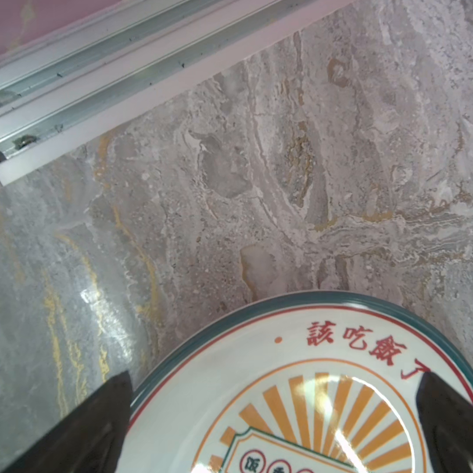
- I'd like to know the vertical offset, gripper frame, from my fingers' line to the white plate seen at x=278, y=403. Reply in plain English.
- Viewed through the wrist-mounted camera, the white plate seen at x=278, y=403 is displaced vertically from the gripper's boresight by 2.0 inches down.
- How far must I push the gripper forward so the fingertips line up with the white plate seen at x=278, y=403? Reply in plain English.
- Along the gripper's pointing direction, the white plate seen at x=278, y=403 lies ahead of the fingertips by 1.1 inches.
